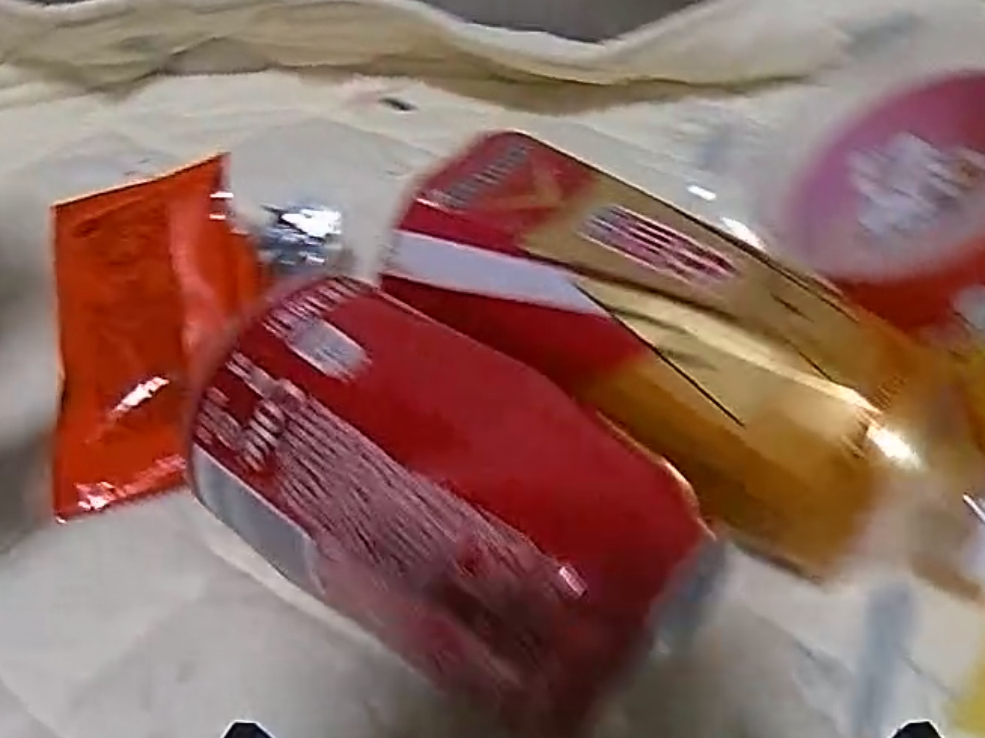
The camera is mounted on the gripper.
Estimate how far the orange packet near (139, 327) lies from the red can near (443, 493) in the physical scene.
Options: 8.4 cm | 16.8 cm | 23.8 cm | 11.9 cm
11.9 cm
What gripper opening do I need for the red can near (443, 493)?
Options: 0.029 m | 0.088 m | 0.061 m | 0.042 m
0.061 m
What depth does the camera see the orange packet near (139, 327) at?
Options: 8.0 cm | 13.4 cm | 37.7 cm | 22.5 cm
22.5 cm
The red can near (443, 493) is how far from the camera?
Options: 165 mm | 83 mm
165 mm
